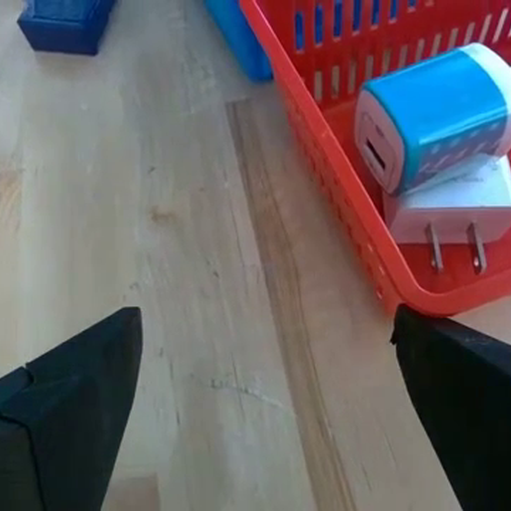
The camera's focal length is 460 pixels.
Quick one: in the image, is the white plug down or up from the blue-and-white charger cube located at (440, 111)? down
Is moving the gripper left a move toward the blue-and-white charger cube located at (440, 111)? no
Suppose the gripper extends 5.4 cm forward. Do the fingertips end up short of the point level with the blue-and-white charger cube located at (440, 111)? no
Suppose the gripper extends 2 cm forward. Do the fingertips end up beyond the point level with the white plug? no
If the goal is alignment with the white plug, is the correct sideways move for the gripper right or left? right
